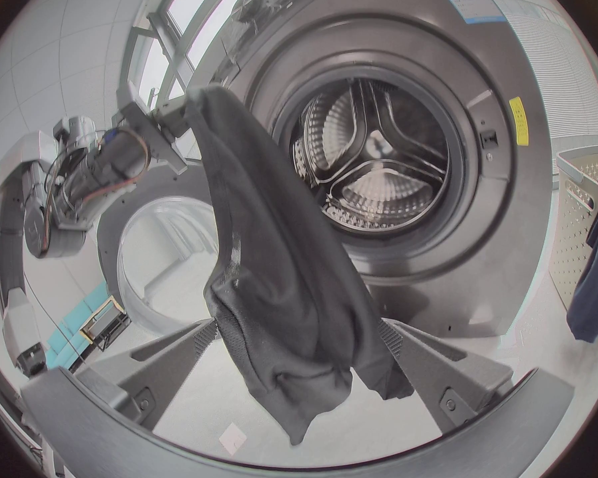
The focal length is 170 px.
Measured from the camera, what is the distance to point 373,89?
344mm

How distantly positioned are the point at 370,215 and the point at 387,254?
0.292 m

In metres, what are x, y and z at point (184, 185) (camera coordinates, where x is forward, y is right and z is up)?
(0.288, -0.223, 0.104)

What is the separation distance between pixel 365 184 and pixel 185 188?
0.502 meters

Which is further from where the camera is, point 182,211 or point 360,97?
point 360,97

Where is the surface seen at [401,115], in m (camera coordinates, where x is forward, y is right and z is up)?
(0.348, 0.269, 0.317)

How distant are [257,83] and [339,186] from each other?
1.425 feet

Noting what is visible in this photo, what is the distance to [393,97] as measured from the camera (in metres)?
0.333

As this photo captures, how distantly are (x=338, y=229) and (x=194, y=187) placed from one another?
32.0 cm

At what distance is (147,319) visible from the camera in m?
0.309

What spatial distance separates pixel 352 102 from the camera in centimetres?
39.4

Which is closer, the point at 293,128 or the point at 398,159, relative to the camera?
the point at 293,128

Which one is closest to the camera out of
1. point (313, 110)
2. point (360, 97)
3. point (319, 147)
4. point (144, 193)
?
point (144, 193)

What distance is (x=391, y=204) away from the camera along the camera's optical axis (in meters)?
0.507

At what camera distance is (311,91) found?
19.3 cm

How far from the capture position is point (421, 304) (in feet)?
1.026

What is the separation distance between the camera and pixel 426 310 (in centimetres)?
31.3
